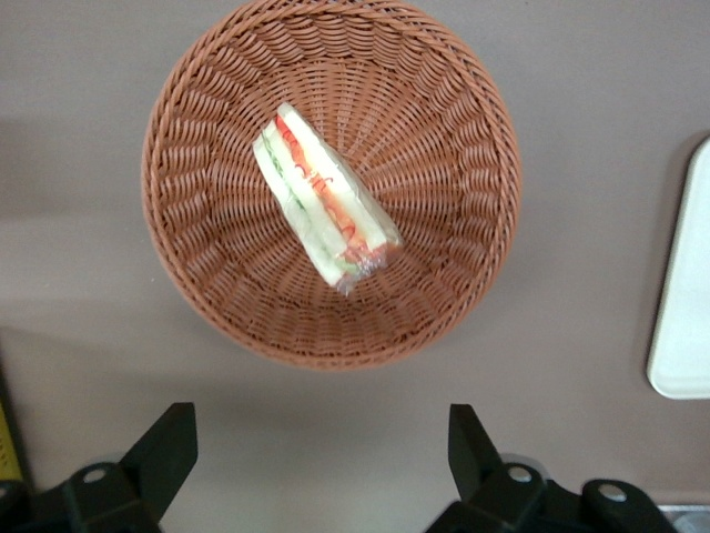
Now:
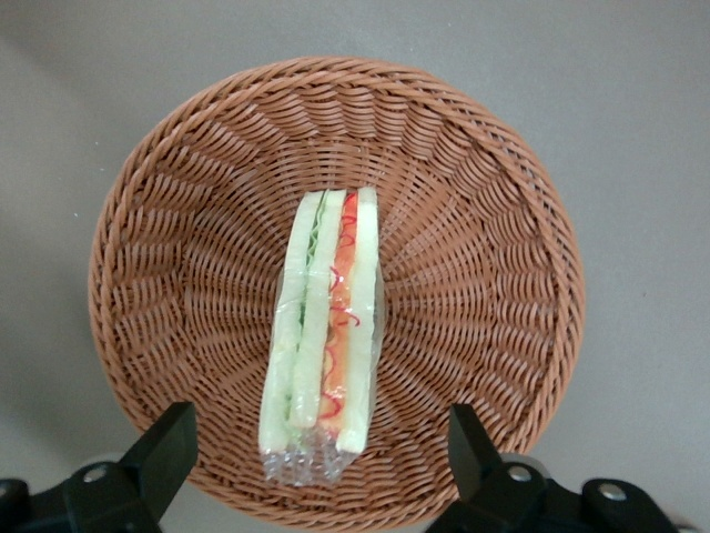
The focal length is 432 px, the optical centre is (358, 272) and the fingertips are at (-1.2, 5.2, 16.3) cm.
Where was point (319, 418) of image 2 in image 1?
[348, 242]
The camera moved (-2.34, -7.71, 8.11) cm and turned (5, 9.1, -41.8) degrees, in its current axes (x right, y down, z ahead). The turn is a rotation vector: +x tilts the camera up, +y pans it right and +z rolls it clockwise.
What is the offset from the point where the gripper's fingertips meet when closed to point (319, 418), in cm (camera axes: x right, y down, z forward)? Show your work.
Same point in image 1: (348, 242)
Lens distortion: small
With the camera's turn undone = (348, 242) rotated by (-5, -9.1, 41.8) degrees = (294, 253)
Shift in y = 253 - 418 = -165 px
Pixels from centre = 253 - 272 = -19 px
Depth = (focal length * move down - pixels from centre * move ahead) / shift = (432 * (-7.71) - (-19) * 8.11) / (-165) = (-3330.72 - (-154.09)) / (-165) = -3176.63 / (-165) = 19.3 cm
Right of the camera = (x - centre x) * depth / focal length = (319 - 358) * 19.3 / 432 = -1.7 cm
Down from the camera = (y - centre y) * depth / focal length = (418 - 272) * 19.3 / 432 = 6.5 cm
From the fingertips = (right, down, depth) - fingertips = (-1.7, 6.5, 19.3) - (-1.2, 5.2, 16.3) = (-0.5, 1.3, 3.0) cm
Between the fingers? no
